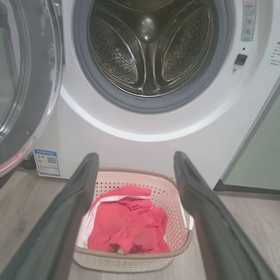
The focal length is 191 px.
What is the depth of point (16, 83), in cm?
31.6
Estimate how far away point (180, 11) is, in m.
0.387
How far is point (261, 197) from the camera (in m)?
0.798
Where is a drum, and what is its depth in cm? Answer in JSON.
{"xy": [149, 47], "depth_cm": 43.7}
